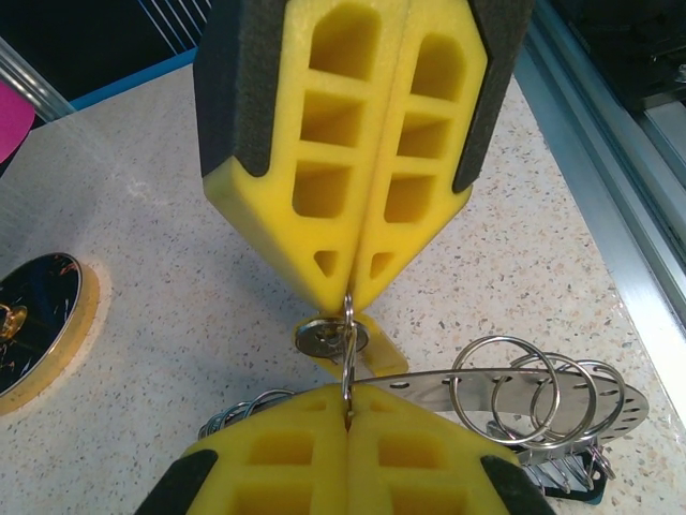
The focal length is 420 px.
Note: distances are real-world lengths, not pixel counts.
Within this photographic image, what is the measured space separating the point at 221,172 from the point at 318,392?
1.87 inches

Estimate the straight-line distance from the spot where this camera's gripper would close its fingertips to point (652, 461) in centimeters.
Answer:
16.9

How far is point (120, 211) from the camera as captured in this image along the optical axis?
17.66 inches

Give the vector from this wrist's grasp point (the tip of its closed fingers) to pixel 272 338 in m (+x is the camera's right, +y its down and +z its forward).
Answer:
(-0.050, 0.022, 0.196)

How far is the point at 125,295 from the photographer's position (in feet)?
1.212

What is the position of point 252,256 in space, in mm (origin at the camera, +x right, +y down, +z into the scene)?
(-73, 0, 339)

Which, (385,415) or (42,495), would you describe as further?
(42,495)

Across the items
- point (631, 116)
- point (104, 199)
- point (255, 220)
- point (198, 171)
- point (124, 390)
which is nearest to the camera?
point (255, 220)

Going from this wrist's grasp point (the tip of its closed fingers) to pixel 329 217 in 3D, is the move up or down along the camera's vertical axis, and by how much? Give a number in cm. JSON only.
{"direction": "up", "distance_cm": 4.1}

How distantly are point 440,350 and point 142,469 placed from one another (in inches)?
8.14

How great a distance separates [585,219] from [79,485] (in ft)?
1.227

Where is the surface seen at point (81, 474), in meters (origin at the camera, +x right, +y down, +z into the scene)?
(-0.179, 0.149, 0.283)

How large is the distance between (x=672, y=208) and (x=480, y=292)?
119 millimetres

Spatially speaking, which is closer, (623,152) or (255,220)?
(255,220)

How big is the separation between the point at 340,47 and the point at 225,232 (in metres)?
0.314

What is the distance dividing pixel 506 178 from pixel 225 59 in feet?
0.870

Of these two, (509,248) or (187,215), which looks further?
(187,215)

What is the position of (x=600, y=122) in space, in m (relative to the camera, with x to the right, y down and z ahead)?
(0.185, -0.096, 0.297)

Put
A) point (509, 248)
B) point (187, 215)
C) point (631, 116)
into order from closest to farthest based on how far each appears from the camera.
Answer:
point (509, 248) → point (631, 116) → point (187, 215)

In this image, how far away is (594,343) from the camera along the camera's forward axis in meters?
0.214

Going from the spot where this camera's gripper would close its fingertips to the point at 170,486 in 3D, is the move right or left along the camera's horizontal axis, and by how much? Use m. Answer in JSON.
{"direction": "left", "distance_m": 0.025}

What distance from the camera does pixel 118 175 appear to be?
496 mm

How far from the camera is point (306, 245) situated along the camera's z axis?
0.075 m

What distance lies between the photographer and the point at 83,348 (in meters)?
0.352

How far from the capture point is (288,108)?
64mm

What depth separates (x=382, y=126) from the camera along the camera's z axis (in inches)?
2.80

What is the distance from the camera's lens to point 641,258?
0.232 m
